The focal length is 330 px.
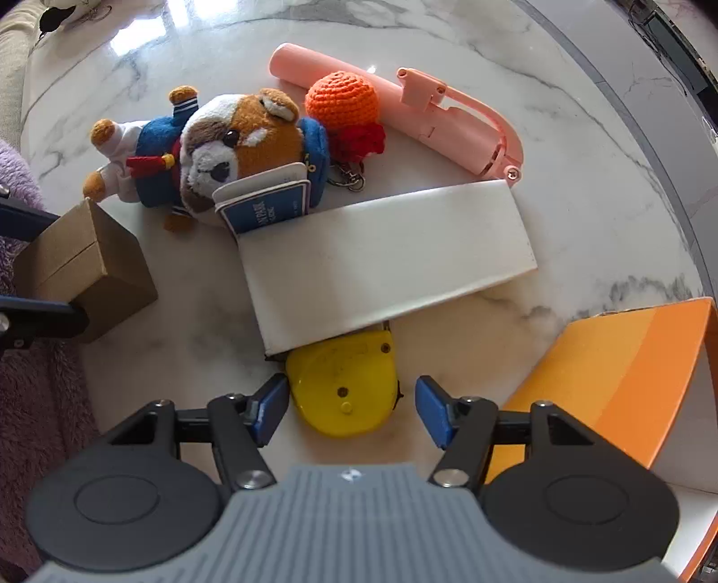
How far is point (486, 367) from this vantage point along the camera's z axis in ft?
0.62

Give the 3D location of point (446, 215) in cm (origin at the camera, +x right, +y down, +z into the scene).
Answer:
(4.8, -4.5, 16.5)

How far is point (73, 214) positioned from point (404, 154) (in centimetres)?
19.0

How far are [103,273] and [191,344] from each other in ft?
0.22

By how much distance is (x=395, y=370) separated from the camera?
0.525ft

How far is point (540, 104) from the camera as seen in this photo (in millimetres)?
232

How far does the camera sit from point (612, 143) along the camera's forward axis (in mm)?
246

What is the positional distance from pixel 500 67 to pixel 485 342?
0.25 m

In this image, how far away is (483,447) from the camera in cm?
6.9

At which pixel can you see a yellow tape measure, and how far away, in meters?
[343, 390], 0.155 meters

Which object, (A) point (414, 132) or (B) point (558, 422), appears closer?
(B) point (558, 422)

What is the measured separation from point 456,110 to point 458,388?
16.6 cm

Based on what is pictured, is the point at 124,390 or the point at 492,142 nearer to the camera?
the point at 124,390

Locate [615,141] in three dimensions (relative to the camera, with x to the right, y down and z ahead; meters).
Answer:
(0.282, -0.174, 0.249)

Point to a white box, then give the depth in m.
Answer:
[387, 264], 0.157 m

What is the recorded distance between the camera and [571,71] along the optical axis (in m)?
0.26

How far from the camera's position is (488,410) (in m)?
0.09

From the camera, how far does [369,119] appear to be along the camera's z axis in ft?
0.53

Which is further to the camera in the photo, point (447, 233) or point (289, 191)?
point (447, 233)
